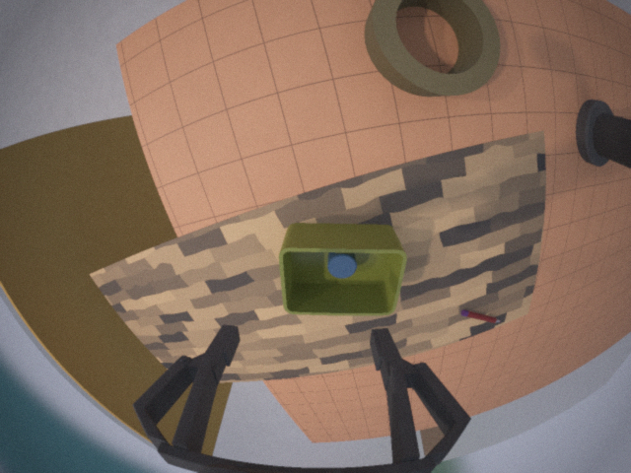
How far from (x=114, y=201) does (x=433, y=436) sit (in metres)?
2.498

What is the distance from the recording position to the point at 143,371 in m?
0.478

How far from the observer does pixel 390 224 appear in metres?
0.271

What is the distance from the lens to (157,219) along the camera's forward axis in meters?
0.663

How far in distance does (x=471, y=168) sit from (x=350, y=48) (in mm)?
169

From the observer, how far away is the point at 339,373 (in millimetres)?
401

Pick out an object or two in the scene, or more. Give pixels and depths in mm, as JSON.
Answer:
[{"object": "bin", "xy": [329, 291], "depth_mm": 294}, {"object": "pen", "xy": [479, 316], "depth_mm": 321}, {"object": "cylinder", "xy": [342, 264], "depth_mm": 267}]

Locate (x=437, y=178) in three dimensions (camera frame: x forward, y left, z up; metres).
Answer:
(0.245, -0.124, 0.059)

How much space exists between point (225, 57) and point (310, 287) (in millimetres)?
262

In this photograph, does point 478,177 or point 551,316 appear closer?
point 478,177

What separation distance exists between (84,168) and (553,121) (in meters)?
0.821

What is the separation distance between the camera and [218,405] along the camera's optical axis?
0.718m

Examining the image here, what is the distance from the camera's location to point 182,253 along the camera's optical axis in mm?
301

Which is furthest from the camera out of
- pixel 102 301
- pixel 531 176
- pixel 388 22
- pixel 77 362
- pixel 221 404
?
pixel 221 404

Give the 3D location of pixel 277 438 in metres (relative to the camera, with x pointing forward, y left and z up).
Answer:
(1.980, 0.362, -1.922)

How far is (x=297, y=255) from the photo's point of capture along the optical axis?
11.43 inches

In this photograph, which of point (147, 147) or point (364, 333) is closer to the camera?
point (147, 147)

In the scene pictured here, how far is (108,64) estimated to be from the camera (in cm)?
64.9
